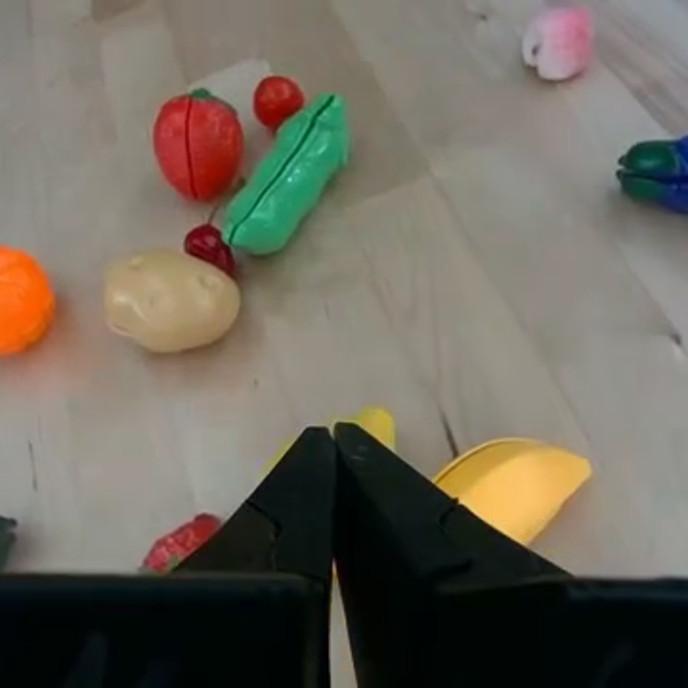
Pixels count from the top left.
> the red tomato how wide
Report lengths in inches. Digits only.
1.7
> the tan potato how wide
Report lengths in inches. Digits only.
2.2
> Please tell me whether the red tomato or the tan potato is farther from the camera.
red tomato
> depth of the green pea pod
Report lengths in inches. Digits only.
10.3
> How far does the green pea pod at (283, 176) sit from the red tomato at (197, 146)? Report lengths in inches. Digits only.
1.9
